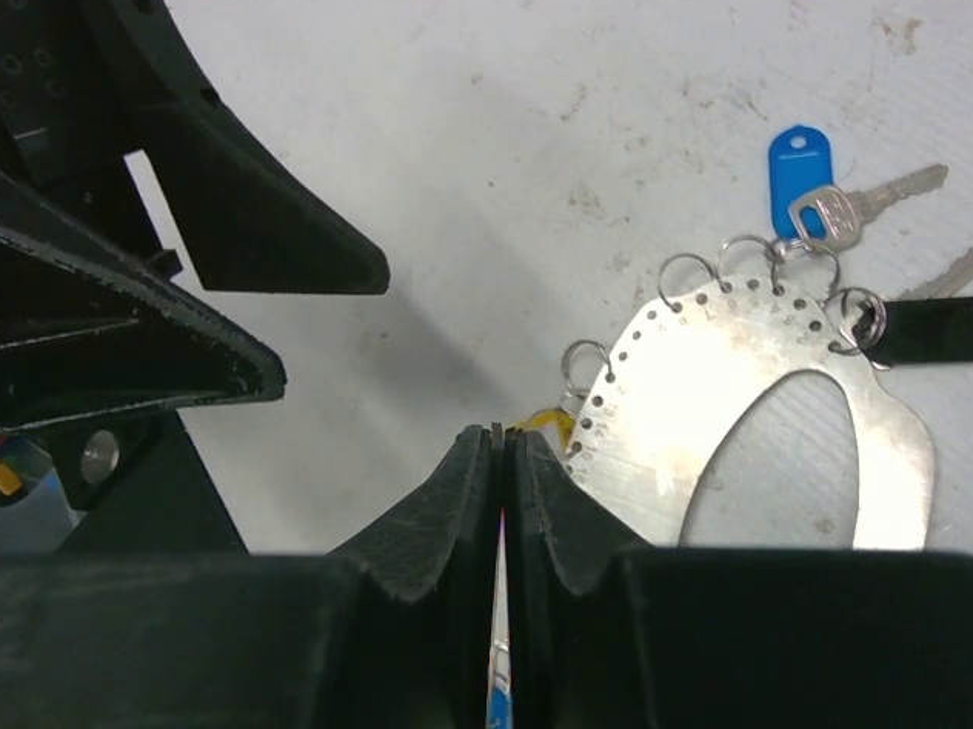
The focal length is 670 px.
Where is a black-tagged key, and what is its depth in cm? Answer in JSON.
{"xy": [944, 329], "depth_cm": 21.5}
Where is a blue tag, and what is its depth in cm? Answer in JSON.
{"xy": [799, 148], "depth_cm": 25.4}
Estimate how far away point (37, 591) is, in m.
0.032
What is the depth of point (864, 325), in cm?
22.7
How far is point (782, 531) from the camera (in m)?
0.221
